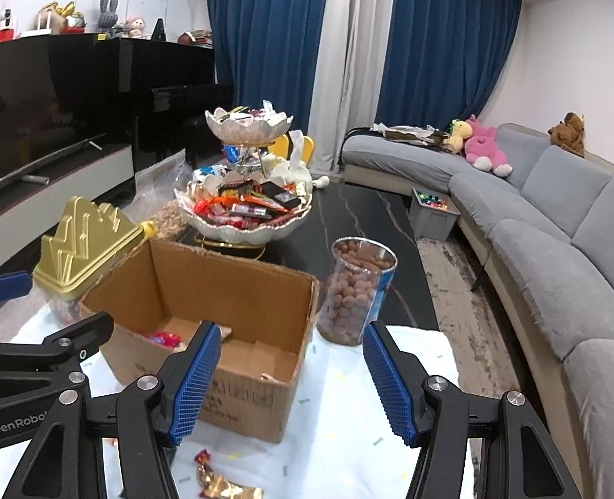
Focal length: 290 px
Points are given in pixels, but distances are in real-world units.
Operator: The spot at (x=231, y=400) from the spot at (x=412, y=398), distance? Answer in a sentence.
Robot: Measured in 3D, the distance from the spot at (x=231, y=400) to the spot at (x=412, y=398) is 8.1 inches.
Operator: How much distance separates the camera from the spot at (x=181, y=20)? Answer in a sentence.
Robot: Looking through the camera, the spot at (x=181, y=20) is about 74.5 inches away.
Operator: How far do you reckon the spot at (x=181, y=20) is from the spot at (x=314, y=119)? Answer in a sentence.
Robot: The straight-line distance between the spot at (x=181, y=20) and the spot at (x=314, y=119) is 65.3 inches.
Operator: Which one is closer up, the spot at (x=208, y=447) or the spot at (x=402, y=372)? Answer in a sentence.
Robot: Between the spot at (x=402, y=372) and the spot at (x=208, y=447), the nearer to the camera turns out to be the spot at (x=402, y=372).
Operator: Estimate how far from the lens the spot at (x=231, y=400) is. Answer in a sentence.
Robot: The camera sees the spot at (x=231, y=400) at a depth of 9.1 inches.
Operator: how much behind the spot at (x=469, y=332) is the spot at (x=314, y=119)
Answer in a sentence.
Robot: The additional distance from the camera to the spot at (x=314, y=119), beyond the spot at (x=469, y=332), is 53.2 inches.
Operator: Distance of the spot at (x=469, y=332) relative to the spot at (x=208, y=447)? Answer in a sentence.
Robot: The spot at (x=469, y=332) lies at a distance from the spot at (x=208, y=447) of about 42.9 inches.
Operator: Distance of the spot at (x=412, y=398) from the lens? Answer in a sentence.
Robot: Seen from the camera, the spot at (x=412, y=398) lies at a depth of 2.9 inches.
